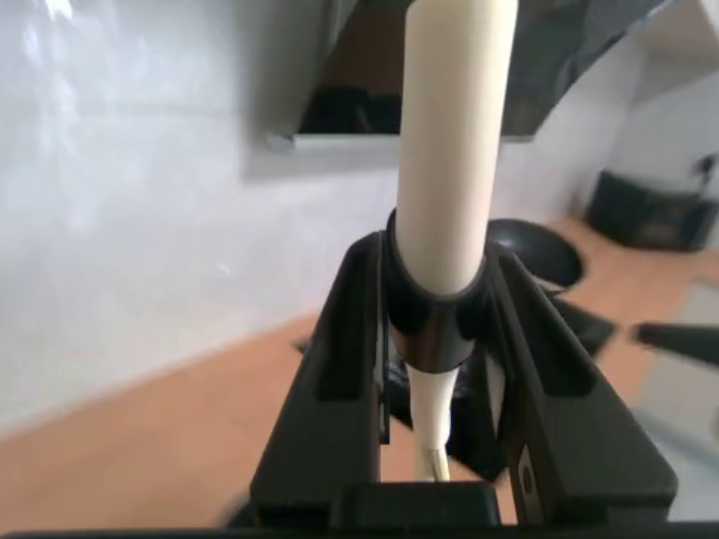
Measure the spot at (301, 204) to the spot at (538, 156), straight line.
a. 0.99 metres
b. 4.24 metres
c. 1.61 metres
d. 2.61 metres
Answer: a
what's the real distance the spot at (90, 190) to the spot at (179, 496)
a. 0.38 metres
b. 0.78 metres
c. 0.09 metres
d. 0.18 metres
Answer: a
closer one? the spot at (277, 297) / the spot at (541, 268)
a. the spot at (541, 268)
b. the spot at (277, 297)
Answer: b
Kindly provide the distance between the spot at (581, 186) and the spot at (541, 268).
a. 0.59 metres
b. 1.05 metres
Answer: b
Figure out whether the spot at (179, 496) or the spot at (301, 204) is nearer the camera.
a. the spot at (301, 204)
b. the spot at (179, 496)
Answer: b
